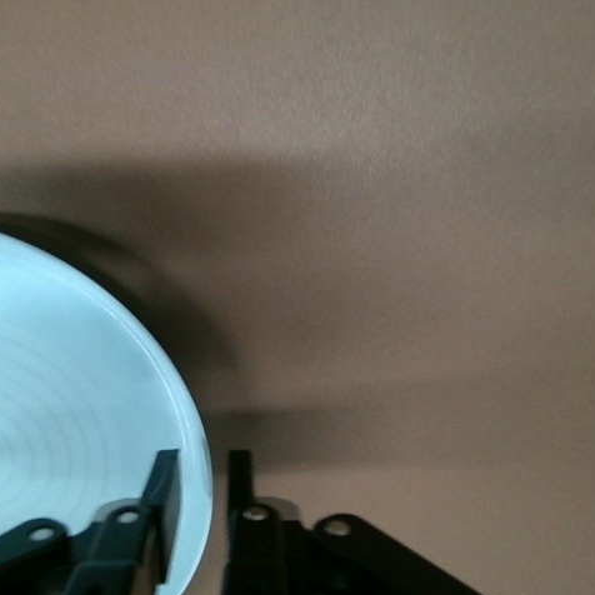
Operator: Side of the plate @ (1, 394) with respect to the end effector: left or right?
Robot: From what I can see, left.
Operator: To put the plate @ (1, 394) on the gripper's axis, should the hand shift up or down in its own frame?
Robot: Move the gripper up.
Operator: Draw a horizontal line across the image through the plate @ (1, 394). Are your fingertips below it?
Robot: Yes.
